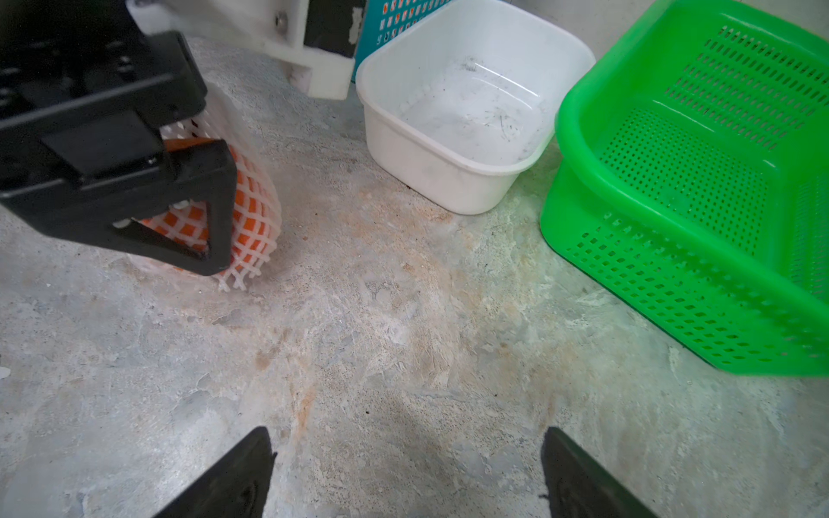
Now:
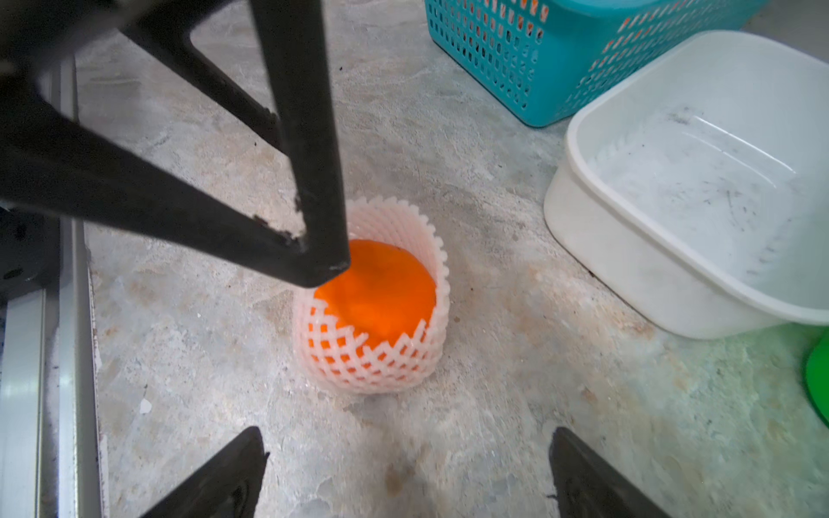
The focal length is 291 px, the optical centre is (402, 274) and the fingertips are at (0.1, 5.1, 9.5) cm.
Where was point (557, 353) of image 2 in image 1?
[385, 245]
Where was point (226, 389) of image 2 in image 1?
[93, 336]
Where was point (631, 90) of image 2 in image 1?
[409, 43]
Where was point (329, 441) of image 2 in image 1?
[203, 349]
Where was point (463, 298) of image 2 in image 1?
[309, 222]
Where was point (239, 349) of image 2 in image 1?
[101, 303]
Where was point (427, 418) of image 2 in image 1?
[286, 311]
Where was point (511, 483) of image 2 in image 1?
[354, 336]
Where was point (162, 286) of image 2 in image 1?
[1, 268]
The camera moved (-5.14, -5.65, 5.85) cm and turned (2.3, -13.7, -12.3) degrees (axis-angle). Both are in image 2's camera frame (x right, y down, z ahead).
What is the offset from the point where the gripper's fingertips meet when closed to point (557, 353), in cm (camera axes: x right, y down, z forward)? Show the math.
In image 1: (385, 245)
Lens distortion: small
With the camera's turn undone = (385, 245) rotated by (-2.3, 13.7, 12.3) degrees = (460, 261)
Disparity in x = 460 − 557 = -97 px
Pixels from centre = 460 − 402 = 58 px
Depth = (focal length × move right − pixels from centre × move ahead) / disparity = (291 × (-5.14) − 58 × 5.85) / (-97) = (-1495.74 − 339.3) / (-97) = -1835.04 / (-97) = 18.9 cm
Right of the camera ≈ 10.1 cm
Down from the camera ≈ 4.8 cm
From the fingertips = (right, down, depth) − fingertips = (10.1, 4.8, 18.9) − (0.1, 5.1, 9.5) = (10.0, -0.3, 9.4) cm
Is that point where the fingertips would close? no
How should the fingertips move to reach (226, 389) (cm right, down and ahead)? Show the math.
In image 1: (93, 336)
Lens distortion: small
With the camera's turn undone = (93, 336) rotated by (-2.3, 13.7, 12.3) degrees = (206, 287)
Disparity in y = 287 − 389 = -102 px
Pixels from centre = 287 − 274 = 13 px
Depth = (focal length × move down − pixels from centre × move ahead) / disparity = (291 × (-5.65) − 13 × 5.85) / (-102) = (-1644.15 − 76.05) / (-102) = -1720.2 / (-102) = 16.9 cm
Right of the camera ≈ -10.2 cm
Down from the camera ≈ 6.2 cm
From the fingertips = (right, down, depth) − fingertips = (-10.2, 6.2, 16.9) − (0.1, 5.1, 9.5) = (-10.3, 1.1, 7.4) cm
Is that point where the fingertips would close? no
